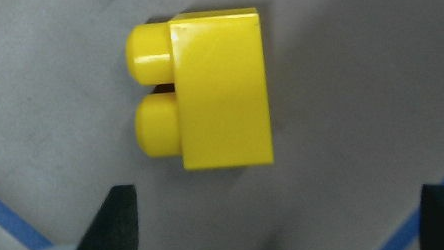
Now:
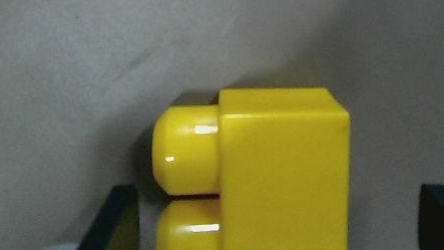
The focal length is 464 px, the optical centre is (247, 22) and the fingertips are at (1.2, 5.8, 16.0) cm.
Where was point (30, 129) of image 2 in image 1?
[43, 53]
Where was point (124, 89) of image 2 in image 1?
[107, 19]
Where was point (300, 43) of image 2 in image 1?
out of view
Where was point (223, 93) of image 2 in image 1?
[177, 15]
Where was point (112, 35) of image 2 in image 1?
out of view
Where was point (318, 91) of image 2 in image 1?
[247, 8]
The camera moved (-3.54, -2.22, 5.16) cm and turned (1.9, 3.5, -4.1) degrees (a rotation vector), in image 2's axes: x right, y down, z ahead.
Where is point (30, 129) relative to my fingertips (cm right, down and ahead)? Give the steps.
Same point in image 1: (43, 53)
Lens distortion: small
Corrected for the turn = (43, 53) rotated by (-1.9, -3.5, 4.1) degrees = (5, 53)
Shift in y = 53 - 129 = -76 px
Pixels from centre = 53 - 22 = 31 px
Depth = (focal length * move down - pixels from centre * move ahead) / shift = (464 * (-2.22) - 31 * 5.16) / (-76) = (-1030.08 - 159.96) / (-76) = -1190.04 / (-76) = 15.7 cm
Right of the camera = (x - centre x) * depth / focal length = (30 - 247) * 15.7 / 464 = -7.3 cm
Down from the camera = (y - centre y) * depth / focal length = (129 - 22) * 15.7 / 464 = 3.6 cm
Offset = (right, down, depth) - fingertips = (-7.3, 3.6, 15.7) - (1.2, 5.8, 16.0) = (-8.5, -2.2, -0.3) cm
Between the fingers? no
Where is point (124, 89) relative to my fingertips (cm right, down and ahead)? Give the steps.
Same point in image 1: (107, 19)
Lens distortion: small
Corrected for the turn = (107, 19) rotated by (-1.9, -3.5, 4.1) degrees = (76, 23)
Shift in y = 23 - 89 = -66 px
Pixels from centre = 23 - 22 = 1 px
Depth = (focal length * move down - pixels from centre * move ahead) / shift = (464 * (-2.22) - 1 * 5.16) / (-66) = (-1030.08 - 5.16) / (-66) = -1035.24 / (-66) = 15.7 cm
Right of the camera = (x - centre x) * depth / focal length = (124 - 247) * 15.7 / 464 = -4.2 cm
Down from the camera = (y - centre y) * depth / focal length = (89 - 22) * 15.7 / 464 = 2.3 cm
Offset = (right, down, depth) - fingertips = (-4.2, 2.3, 15.7) - (1.2, 5.8, 16.0) = (-5.4, -3.5, -0.3) cm
Between the fingers? no
